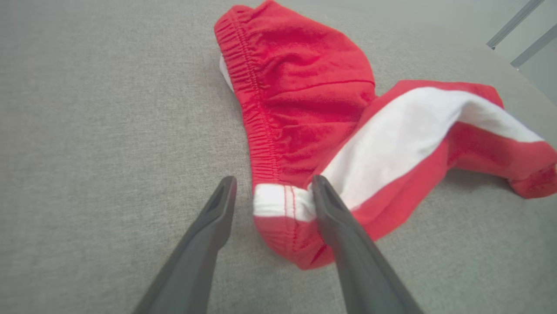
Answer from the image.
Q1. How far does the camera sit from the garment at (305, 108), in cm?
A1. Roughly 14.1 centimeters.

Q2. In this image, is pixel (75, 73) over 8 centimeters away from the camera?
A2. Yep.

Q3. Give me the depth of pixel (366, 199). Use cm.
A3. Roughly 10.0 centimeters.

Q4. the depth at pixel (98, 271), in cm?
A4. Roughly 9.8 centimeters.

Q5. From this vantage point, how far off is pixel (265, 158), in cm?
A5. Roughly 14.0 centimeters.

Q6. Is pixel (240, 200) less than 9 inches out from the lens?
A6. Yep.

